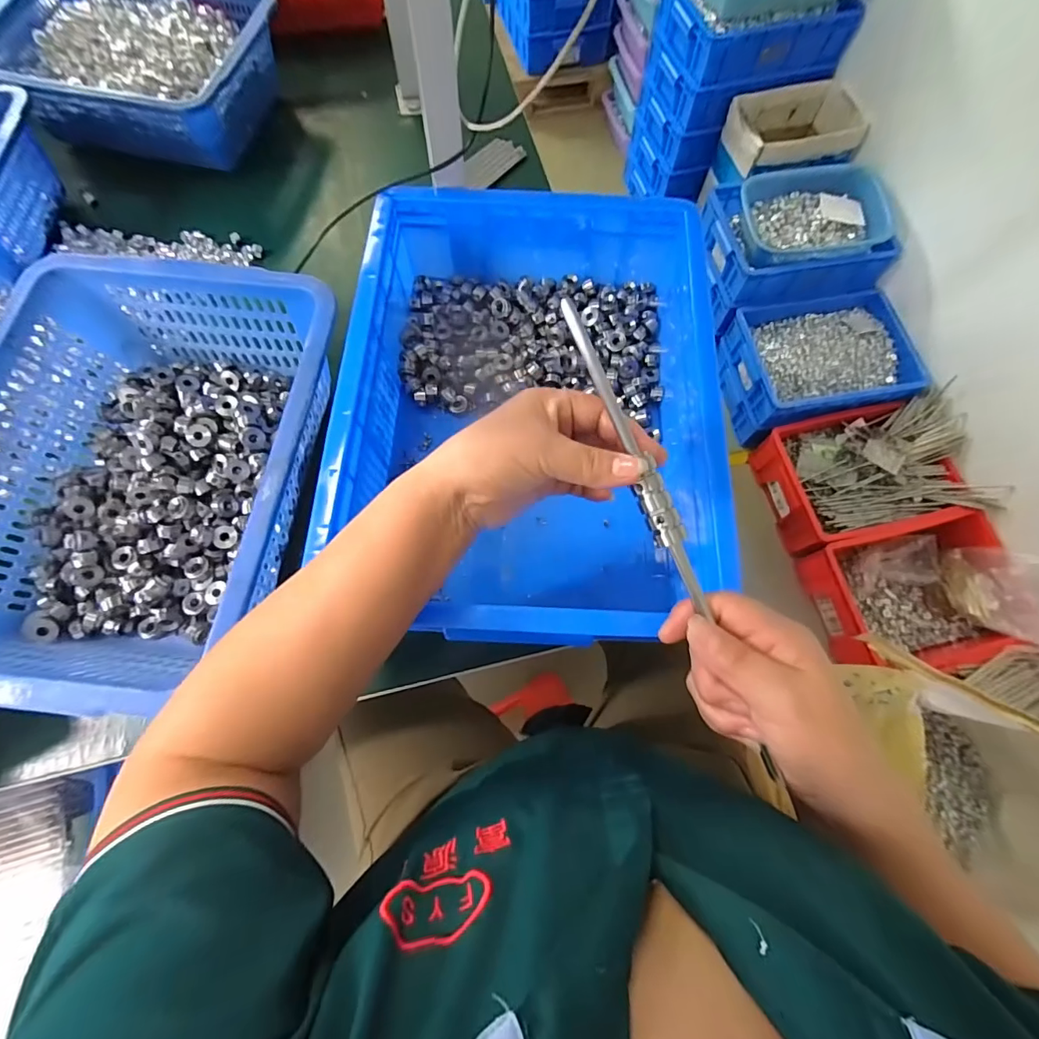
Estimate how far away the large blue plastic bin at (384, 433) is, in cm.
43.4
